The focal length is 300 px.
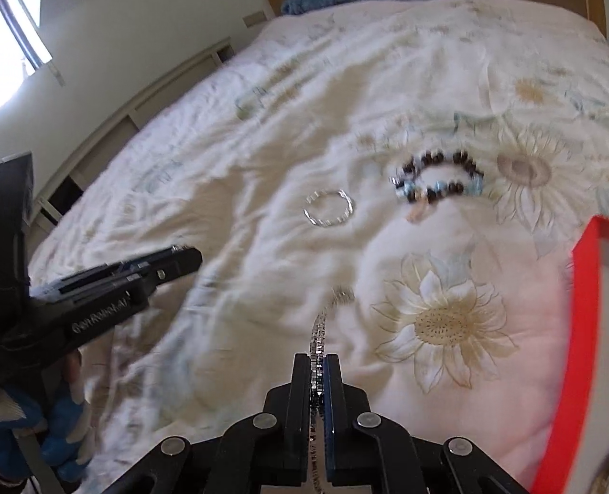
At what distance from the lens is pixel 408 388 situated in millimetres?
136

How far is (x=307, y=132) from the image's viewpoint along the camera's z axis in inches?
12.35

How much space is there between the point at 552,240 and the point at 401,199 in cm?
11.9

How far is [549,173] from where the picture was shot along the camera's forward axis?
0.580ft

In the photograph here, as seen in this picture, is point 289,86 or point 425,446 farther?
point 289,86

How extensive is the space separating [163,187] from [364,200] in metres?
0.284

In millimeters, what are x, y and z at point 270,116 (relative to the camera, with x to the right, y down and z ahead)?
(-51, -196, 409)

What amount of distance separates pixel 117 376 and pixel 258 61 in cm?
93.0

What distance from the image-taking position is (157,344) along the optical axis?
21.9cm

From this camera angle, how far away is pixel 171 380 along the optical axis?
0.190m

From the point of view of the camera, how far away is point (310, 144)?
306mm

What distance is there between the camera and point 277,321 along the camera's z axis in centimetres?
19.4

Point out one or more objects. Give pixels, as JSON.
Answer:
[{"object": "glittering linked chain", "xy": [318, 338]}]

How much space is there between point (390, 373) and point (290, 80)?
55.4 centimetres

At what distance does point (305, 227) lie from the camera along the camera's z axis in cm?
23.8

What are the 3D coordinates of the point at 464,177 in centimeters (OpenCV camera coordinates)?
(12.0, -5.7, 19.7)

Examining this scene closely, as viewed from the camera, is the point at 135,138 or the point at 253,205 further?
the point at 135,138
